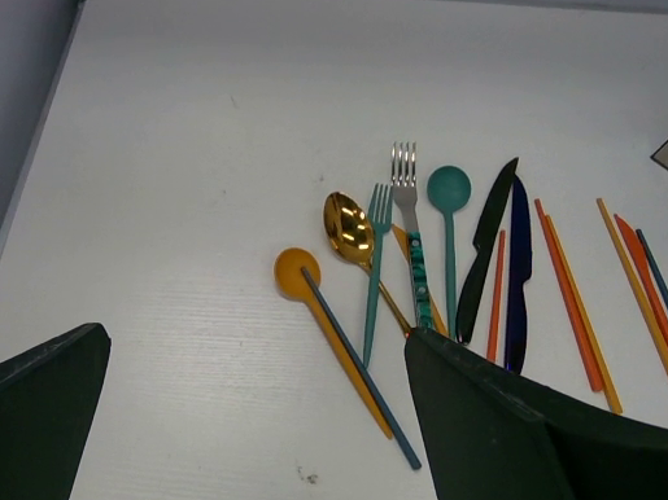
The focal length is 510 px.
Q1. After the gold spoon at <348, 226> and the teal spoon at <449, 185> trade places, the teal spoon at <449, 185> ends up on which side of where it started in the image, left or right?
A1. left

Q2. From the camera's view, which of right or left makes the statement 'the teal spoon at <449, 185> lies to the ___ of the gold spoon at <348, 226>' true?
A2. right

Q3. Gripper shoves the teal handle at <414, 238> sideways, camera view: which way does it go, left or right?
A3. right

